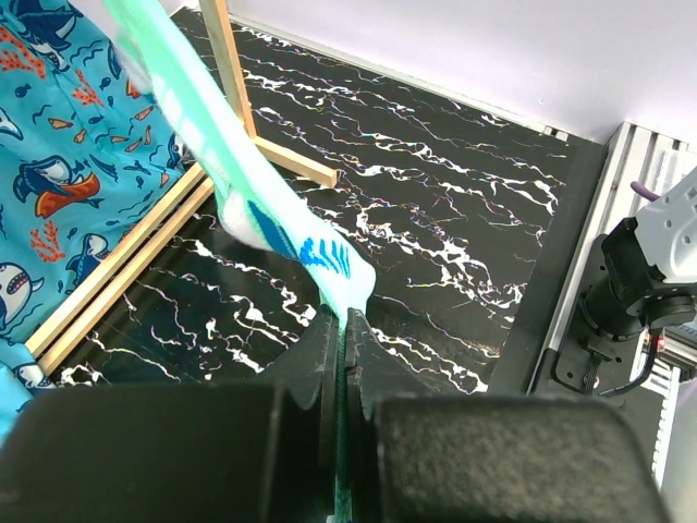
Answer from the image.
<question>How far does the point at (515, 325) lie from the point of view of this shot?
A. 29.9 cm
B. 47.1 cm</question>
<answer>B</answer>
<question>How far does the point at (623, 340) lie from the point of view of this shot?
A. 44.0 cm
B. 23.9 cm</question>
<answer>A</answer>
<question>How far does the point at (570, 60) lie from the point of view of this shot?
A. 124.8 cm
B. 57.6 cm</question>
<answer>B</answer>
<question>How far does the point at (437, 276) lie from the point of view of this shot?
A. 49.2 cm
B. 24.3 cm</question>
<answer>A</answer>
